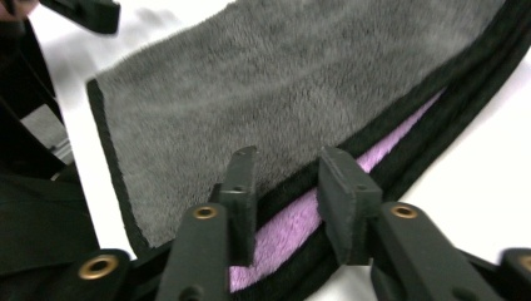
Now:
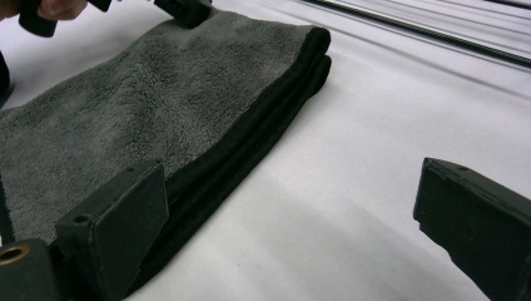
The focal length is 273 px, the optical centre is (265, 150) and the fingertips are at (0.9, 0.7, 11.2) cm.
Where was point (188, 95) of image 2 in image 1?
[322, 65]
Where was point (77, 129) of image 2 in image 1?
[182, 97]
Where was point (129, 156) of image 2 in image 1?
[250, 137]
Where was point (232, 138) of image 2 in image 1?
[381, 126]
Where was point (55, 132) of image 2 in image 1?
[161, 97]
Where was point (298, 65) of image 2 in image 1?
[489, 40]
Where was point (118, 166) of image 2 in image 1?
[238, 146]
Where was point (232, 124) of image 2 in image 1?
[383, 108]
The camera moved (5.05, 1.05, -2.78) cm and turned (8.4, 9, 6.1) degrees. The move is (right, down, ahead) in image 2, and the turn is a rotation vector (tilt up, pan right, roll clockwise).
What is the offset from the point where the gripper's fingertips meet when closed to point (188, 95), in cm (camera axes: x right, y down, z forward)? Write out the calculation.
In image 1: (322, 65)
Lens distortion: small
Corrected for the turn = (322, 65) rotated by (-8.4, -9, -6.1) degrees = (270, 105)
Shift in x = 270 - 188 = 82 px
Pixels from centre = 270 - 265 = 5 px
Depth = (focal length * move right - pixels from centre * move ahead) / shift = (273 * 5.05 - 5 * (-2.78)) / 82 = (1378.65 - (-13.9)) / 82 = 1392.55 / 82 = 17.0 cm
Right of the camera = (x - centre x) * depth / focal length = (188 - 265) * 17.0 / 273 = -4.8 cm
Down from the camera = (y - centre y) * depth / focal length = (95 - 150) * 17.0 / 273 = -3.4 cm
From the fingertips = (right, down, depth) - fingertips = (-4.8, -3.4, 17.0) - (0.9, 0.7, 11.2) = (-5.7, -4.1, 5.8) cm
Is that point where the fingertips would close? no
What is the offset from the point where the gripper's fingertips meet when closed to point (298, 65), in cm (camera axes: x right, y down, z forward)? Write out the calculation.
In image 1: (489, 40)
Lens distortion: small
Corrected for the turn = (489, 40) rotated by (-8.4, -9, -6.1) degrees = (408, 75)
Shift in x = 408 - 298 = 110 px
Pixels from centre = 408 - 265 = 143 px
Depth = (focal length * move right - pixels from centre * move ahead) / shift = (273 * 5.05 - 143 * (-2.78)) / 110 = (1378.65 - (-397.54)) / 110 = 1776.19 / 110 = 16.1 cm
Right of the camera = (x - centre x) * depth / focal length = (298 - 265) * 16.1 / 273 = 1.9 cm
Down from the camera = (y - centre y) * depth / focal length = (65 - 150) * 16.1 / 273 = -5.0 cm
From the fingertips = (right, down, depth) - fingertips = (1.9, -5.0, 16.1) - (0.9, 0.7, 11.2) = (1.0, -5.7, 4.9) cm
Is that point where the fingertips would close? no
